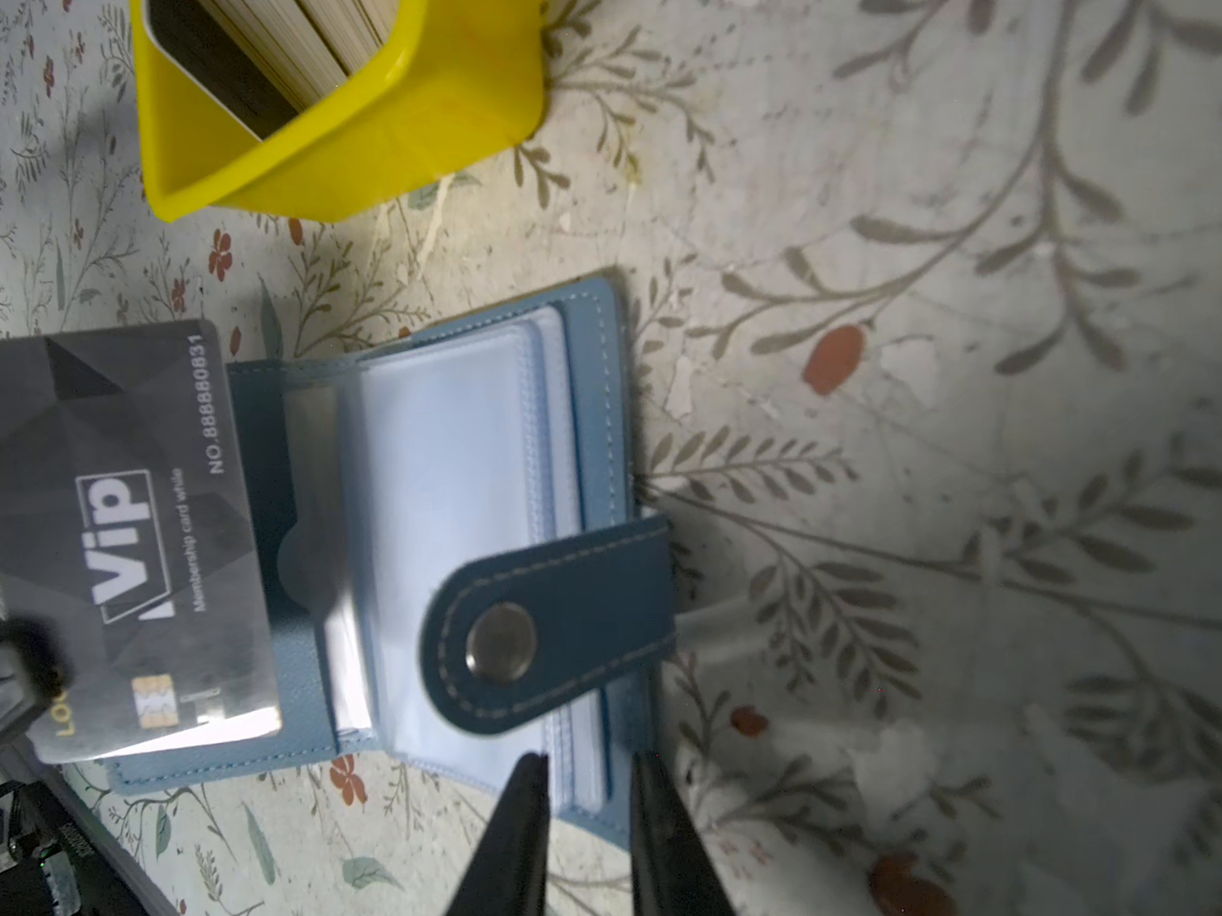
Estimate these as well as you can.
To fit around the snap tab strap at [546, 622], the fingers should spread 2.1 centimeters.
